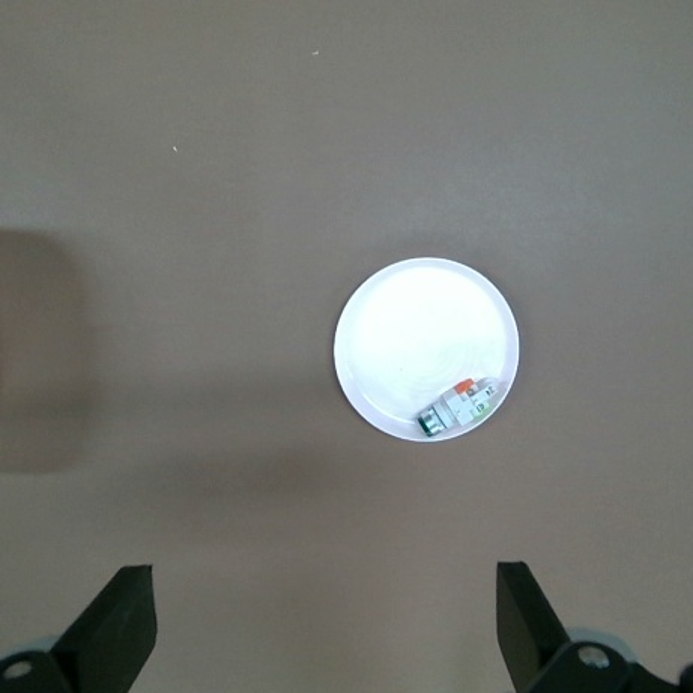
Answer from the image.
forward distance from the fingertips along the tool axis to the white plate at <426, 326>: 43.4 centimeters
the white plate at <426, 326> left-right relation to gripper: right
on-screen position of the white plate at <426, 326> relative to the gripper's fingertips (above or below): above
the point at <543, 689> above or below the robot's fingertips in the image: below
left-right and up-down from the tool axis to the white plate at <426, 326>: right 7.8 centimeters / up 4.6 centimeters
